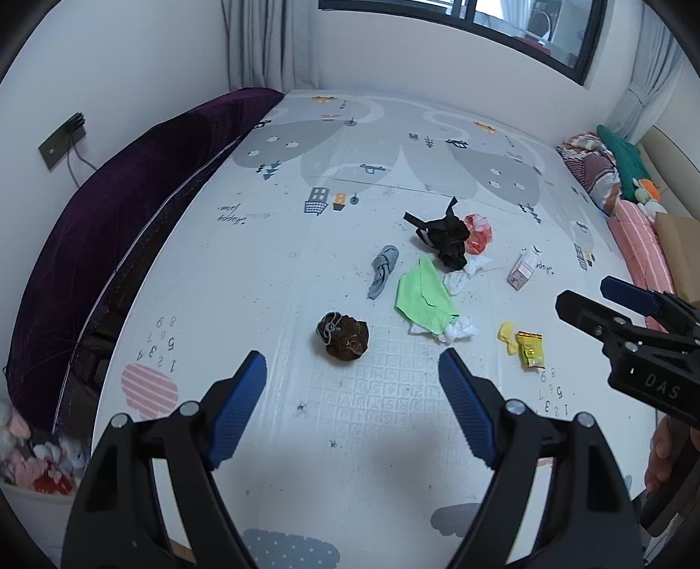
Is it more than 60cm from the camera to the brown wad at column 342, row 336? Write 1 for yes and 0 for no. -> 0
the depth at the green cloth at column 423, row 294? -> The green cloth at column 423, row 294 sits about 50.3cm away.
What's the z-distance of the black rag at column 445, row 236 from the camera? -> Around 52.9cm.
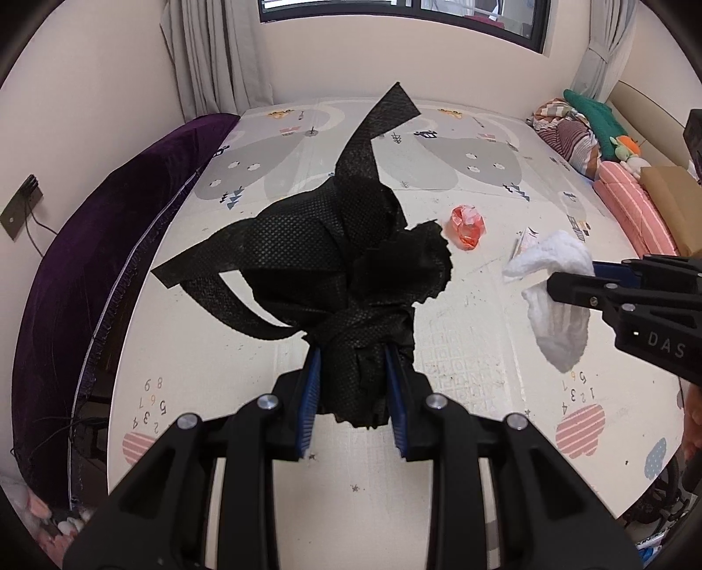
Is it more than 20cm from the camera to the spot at pixel column 276, row 272? Write 1 for yes and 0 for no. -> 0
the depth at the crumpled black non-woven bag at column 351, row 263? -> The crumpled black non-woven bag at column 351, row 263 sits about 10.4cm away.
What's the z-distance of the spot at pixel column 428, row 91 from the camera? -> Around 108.2cm.
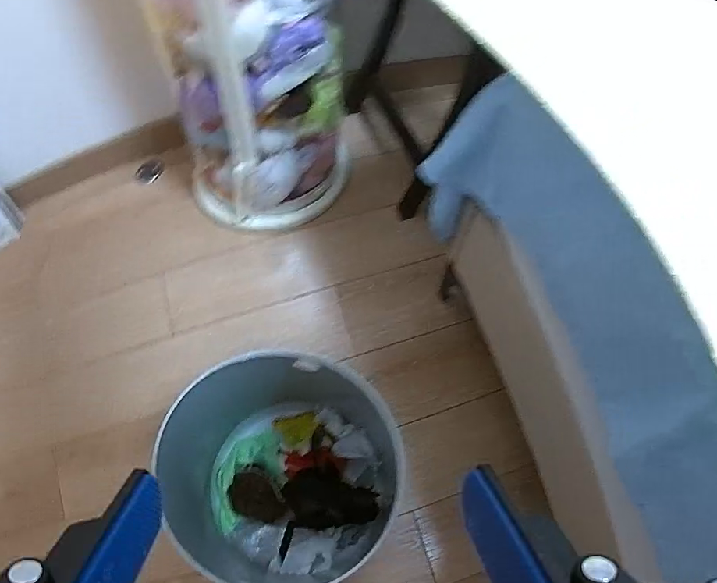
Is it more than 37cm from the camera to the spot at pixel column 272, row 326? Write 1 for yes and 0 for no. -> 1
the depth at the white worktop at column 658, row 118? -> The white worktop at column 658, row 118 sits about 28.6cm away.
What's the z-distance of the spot at pixel column 277, row 460 from the camera? -> Around 60.9cm.
